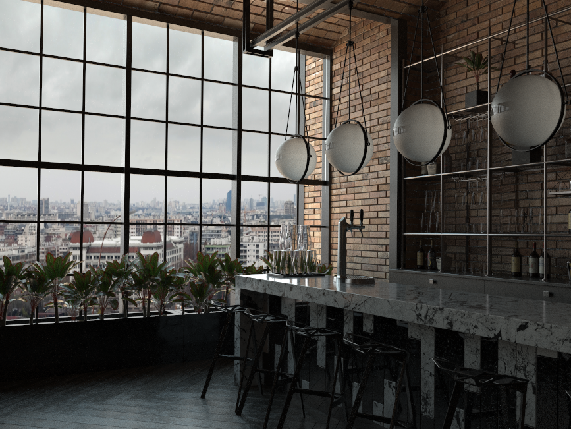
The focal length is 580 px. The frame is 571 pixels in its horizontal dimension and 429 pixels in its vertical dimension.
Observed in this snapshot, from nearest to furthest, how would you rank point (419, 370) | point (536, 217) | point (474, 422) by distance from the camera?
point (474, 422)
point (419, 370)
point (536, 217)

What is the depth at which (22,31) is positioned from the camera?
5537mm

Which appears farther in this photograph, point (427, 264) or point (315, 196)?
point (315, 196)

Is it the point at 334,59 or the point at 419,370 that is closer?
the point at 419,370

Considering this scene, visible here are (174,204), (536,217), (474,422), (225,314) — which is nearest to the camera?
(474,422)

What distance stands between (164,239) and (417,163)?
2789 millimetres

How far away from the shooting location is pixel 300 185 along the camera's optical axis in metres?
6.99

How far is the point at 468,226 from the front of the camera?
5.33 meters

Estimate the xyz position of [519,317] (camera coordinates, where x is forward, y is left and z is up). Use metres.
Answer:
(2.45, -1.00, -0.44)

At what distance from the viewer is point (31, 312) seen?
5.13 m

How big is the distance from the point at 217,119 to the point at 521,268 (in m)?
3.51

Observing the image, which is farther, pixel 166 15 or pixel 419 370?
pixel 166 15

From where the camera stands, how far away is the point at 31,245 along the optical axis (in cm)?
552

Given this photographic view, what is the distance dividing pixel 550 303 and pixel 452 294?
0.58 metres

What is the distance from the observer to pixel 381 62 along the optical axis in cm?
631

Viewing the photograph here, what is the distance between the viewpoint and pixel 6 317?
540 cm

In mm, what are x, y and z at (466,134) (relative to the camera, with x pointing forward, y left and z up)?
(5313, -1656, 728)

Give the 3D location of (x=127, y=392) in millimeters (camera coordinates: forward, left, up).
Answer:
(4552, 1229, -1383)

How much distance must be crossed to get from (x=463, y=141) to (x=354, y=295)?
2653 mm

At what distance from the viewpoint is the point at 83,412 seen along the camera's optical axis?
13.2 feet

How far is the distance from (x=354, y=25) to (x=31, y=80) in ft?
11.6

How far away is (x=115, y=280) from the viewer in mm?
5332

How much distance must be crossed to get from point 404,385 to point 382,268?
2960 mm
